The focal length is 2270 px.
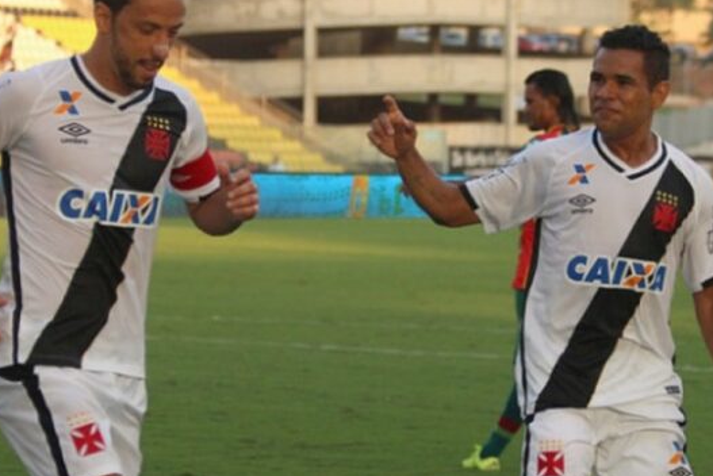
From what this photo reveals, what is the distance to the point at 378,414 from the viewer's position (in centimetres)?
1411

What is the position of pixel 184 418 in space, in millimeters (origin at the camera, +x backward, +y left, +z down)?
(-13742, 1042, 1095)

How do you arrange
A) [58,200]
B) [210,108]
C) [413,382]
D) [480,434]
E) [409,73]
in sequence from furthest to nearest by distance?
[409,73]
[210,108]
[413,382]
[480,434]
[58,200]

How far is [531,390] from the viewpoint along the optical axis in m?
7.38

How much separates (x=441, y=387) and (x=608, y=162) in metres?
8.58

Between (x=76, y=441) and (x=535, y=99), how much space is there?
5.09 m

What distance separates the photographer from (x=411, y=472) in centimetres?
1157

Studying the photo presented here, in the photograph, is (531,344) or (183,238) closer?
(531,344)

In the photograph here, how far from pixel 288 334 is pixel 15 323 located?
13.5 meters

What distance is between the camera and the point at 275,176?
167ft

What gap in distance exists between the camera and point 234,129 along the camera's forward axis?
195 feet

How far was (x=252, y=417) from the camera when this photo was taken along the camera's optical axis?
13.9 meters

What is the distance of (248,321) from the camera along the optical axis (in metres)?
21.3

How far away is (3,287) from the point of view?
21.1ft

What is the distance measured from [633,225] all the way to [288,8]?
69420 millimetres

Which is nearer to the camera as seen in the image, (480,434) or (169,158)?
(169,158)

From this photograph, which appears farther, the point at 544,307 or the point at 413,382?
the point at 413,382

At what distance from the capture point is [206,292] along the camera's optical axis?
2510 centimetres

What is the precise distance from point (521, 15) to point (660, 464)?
71718mm

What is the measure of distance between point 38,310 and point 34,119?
0.54m

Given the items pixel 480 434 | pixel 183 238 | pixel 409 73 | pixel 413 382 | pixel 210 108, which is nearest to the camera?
pixel 480 434

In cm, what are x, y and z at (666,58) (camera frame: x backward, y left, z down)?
(-753, -103, -59)

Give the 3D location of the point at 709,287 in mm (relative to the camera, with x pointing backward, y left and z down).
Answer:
(-7470, -1163, 163)
